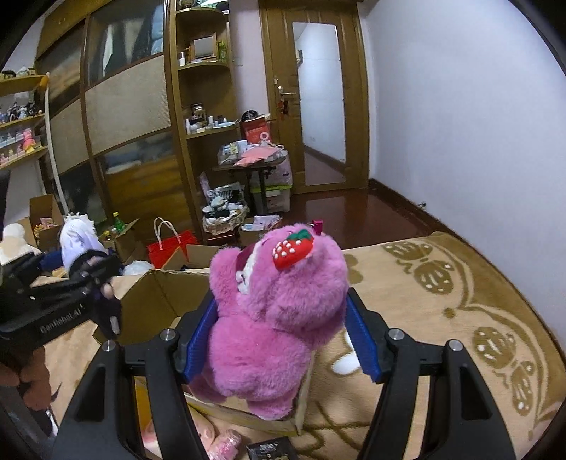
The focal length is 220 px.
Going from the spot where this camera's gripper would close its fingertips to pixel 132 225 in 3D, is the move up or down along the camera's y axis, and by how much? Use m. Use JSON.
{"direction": "up", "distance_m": 0.090}

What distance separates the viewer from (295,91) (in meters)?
1.53

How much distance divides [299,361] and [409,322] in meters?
0.26

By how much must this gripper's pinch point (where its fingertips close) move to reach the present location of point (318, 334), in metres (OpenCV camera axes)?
(0.016, 0.011, -0.033)

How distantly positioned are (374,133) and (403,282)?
1.89m

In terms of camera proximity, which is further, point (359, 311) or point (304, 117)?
point (304, 117)

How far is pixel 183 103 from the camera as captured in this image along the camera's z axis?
1.04m

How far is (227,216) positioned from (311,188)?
1.01 metres

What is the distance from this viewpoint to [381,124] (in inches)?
64.33

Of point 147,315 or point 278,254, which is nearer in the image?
point 278,254

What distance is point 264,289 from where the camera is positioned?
8.7cm

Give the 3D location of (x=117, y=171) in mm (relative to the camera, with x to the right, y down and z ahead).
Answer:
(-1132, -440, 1141)

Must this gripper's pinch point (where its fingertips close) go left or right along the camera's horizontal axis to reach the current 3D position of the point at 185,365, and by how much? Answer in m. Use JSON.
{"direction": "left", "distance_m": 0.034}

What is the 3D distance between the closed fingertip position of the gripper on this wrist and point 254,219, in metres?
1.23

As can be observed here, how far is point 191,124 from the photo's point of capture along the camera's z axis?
110.3 cm

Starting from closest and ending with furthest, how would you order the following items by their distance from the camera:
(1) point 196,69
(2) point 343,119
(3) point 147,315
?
(3) point 147,315 → (1) point 196,69 → (2) point 343,119

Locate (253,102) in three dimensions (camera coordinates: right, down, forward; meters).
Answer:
(-0.230, -1.063, 1.511)

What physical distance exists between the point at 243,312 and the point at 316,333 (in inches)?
1.41

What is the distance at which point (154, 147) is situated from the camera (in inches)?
45.38

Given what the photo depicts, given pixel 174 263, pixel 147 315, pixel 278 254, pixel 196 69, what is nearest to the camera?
pixel 278 254

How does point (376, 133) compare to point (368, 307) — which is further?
point (376, 133)

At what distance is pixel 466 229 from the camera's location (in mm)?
947

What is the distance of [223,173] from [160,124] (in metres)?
0.57

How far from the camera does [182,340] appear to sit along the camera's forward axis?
0.227 feet

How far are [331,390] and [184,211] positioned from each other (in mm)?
1379

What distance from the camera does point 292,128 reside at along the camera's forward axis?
1.68 m

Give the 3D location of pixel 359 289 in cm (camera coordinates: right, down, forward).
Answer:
(12.9, 9.1, 34.4)
